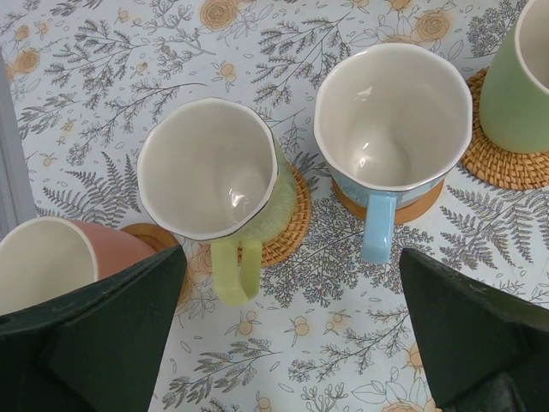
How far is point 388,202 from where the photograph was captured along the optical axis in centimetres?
19.1

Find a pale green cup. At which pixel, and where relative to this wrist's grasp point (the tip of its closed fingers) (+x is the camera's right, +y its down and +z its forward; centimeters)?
(209, 167), offset (-5.4, -4.8, 12.5)

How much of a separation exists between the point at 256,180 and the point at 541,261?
0.762 ft

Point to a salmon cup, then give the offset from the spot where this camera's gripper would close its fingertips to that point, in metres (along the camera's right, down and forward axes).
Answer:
[42,263], offset (-0.170, 0.020, 0.118)

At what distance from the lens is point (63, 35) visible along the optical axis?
41.3 centimetres

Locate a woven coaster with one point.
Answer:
(296, 219)

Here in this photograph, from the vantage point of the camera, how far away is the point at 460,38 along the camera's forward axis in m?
0.308

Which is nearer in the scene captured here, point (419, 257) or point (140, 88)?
point (419, 257)

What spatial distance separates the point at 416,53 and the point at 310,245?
0.168 m

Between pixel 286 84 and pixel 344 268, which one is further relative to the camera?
pixel 286 84

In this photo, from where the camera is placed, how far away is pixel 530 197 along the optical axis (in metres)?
0.272

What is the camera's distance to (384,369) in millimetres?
275

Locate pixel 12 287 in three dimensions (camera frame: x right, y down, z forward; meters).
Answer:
(-0.172, 0.054, 0.250)

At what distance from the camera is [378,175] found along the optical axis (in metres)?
0.297

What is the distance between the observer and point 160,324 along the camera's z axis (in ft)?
0.414

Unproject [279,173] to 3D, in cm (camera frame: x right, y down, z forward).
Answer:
(0.3, -1.8, 20.6)

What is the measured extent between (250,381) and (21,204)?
11.71 inches

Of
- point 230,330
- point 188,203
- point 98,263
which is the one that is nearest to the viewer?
point 98,263

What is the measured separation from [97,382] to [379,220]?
146 mm

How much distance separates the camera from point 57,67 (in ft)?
1.336
